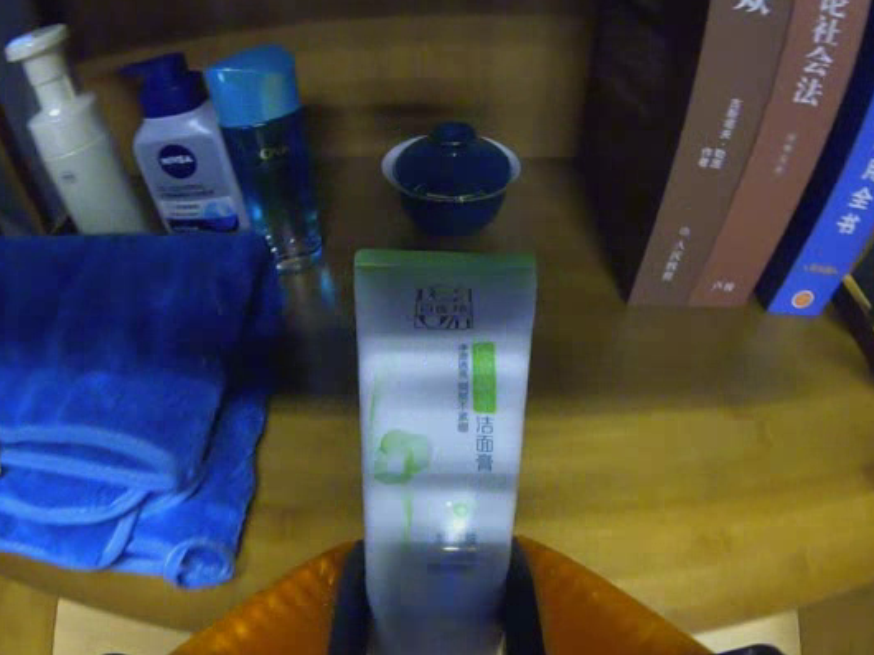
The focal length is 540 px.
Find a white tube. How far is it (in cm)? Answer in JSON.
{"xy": [446, 304], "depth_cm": 10.8}
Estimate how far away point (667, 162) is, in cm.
20.6
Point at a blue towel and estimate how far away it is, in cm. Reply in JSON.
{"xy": [86, 337], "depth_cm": 18.0}
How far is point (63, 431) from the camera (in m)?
0.152
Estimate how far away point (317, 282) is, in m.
0.285
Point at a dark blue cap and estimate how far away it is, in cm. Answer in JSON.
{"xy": [173, 93], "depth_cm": 22.9}
